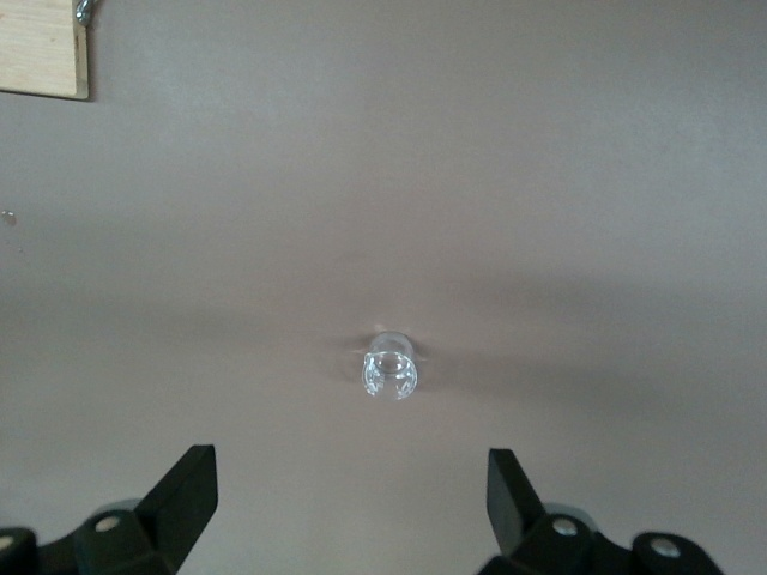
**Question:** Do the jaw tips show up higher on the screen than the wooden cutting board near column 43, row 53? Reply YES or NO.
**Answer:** NO.

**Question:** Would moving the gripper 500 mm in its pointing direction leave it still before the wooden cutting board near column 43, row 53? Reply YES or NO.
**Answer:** NO

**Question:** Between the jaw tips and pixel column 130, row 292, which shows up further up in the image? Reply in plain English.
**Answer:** Pixel column 130, row 292 is further up in the image.

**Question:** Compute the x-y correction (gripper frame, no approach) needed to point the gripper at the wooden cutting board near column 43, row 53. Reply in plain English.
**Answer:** The alignment correction needed for the wooden cutting board near column 43, row 53 in the gripper's frame is 28 cm to the left and 23 cm up.

